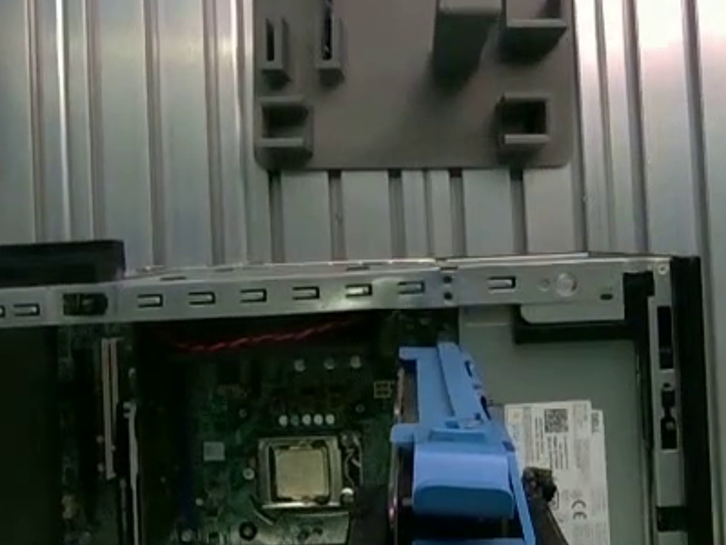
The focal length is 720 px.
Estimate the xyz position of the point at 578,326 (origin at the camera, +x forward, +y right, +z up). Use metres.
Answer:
(0.305, 0.093, -0.023)

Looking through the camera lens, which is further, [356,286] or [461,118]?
[461,118]

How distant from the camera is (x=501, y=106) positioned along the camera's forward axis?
1.409 feet

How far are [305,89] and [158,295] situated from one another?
20.5 cm

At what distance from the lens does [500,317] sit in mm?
311

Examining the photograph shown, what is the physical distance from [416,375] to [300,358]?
24.9cm

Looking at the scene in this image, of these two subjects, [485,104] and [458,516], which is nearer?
[458,516]

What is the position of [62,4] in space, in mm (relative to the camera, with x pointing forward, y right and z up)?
(481, -201, 180)

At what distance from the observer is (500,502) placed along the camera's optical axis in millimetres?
126

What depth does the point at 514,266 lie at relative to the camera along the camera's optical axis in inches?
11.73

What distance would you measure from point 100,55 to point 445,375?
0.379m

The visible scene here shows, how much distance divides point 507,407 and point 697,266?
3.95 inches

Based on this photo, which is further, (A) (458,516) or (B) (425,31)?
(B) (425,31)

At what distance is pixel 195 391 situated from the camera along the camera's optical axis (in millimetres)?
470

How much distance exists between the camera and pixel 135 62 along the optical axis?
1.568 ft

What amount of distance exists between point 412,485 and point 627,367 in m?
0.201

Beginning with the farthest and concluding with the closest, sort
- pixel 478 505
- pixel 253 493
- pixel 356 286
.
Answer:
pixel 253 493 → pixel 356 286 → pixel 478 505

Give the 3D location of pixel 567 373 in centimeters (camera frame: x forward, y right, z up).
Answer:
(31.0, 8.9, -4.4)

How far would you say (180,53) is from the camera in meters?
0.475

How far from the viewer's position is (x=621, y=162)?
0.455 metres

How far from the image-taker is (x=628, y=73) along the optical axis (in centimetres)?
45.4

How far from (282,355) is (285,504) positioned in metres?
0.093

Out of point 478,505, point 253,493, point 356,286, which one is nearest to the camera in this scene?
point 478,505
